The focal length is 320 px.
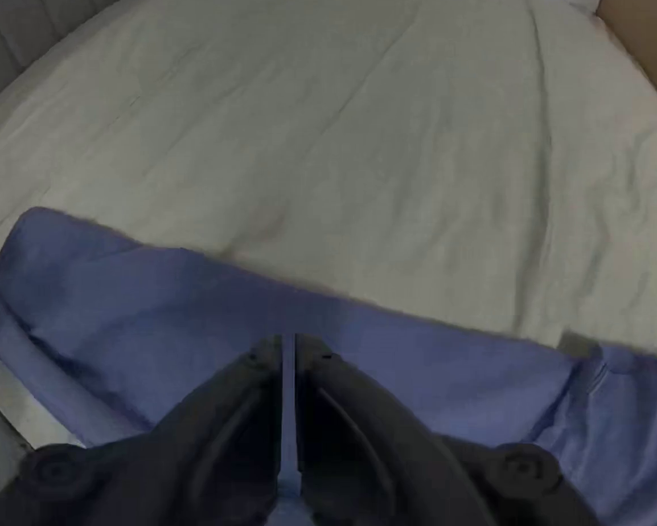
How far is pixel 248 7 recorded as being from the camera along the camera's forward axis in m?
0.444

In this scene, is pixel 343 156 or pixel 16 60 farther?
pixel 16 60

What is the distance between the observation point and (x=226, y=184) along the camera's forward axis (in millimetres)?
263

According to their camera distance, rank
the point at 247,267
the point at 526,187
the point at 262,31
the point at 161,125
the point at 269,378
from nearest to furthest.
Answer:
the point at 269,378 → the point at 247,267 → the point at 526,187 → the point at 161,125 → the point at 262,31

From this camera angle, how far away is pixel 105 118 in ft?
1.025

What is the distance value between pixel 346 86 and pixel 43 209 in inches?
14.30

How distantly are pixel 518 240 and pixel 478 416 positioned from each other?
139 millimetres

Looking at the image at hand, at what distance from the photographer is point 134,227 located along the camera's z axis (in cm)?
24.4

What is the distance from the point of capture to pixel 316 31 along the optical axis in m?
0.385

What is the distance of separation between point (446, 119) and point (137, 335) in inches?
13.05

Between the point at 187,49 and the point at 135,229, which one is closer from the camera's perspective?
the point at 135,229

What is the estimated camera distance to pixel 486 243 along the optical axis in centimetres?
23.8

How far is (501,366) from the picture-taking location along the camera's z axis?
0.194 metres

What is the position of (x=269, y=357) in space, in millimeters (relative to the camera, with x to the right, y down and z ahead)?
(-17, 28, 93)

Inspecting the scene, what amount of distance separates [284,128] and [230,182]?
8.0cm

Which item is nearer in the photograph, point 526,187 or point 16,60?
point 526,187

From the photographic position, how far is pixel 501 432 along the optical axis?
173 mm

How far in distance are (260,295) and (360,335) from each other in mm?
70

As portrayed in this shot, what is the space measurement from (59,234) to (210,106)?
21.1 cm

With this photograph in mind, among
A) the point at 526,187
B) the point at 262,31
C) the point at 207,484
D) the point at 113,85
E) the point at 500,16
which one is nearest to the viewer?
the point at 207,484

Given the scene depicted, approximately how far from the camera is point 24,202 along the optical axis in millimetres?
256

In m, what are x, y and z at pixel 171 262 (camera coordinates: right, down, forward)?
(-0.110, 0.002, 0.211)

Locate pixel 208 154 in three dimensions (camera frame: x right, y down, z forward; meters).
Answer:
(-0.113, -0.101, 0.279)
